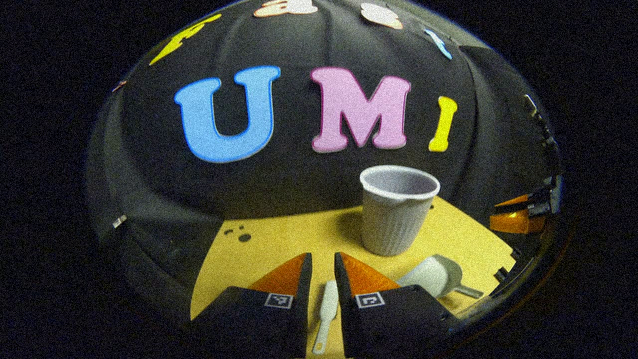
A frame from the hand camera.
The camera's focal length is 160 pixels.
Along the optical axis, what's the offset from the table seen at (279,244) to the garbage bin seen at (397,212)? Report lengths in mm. -168 millimeters, approximately.
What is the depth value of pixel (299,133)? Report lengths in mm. Around 450 millimeters.
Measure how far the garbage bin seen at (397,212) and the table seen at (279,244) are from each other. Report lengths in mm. Just about 391 millimeters.
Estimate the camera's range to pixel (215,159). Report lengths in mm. Its depth is about 407 millimeters.
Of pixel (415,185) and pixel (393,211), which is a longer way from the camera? Pixel (415,185) is deeper.
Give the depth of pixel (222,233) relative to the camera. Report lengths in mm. 537 millimeters.
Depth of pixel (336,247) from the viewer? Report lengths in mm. Close to 479 millimeters.
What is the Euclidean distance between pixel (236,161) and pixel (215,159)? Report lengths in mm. It comes to 69 millimeters.
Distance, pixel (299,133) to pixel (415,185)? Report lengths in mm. Close to 405 millimeters.
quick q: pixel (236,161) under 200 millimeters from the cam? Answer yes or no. No.
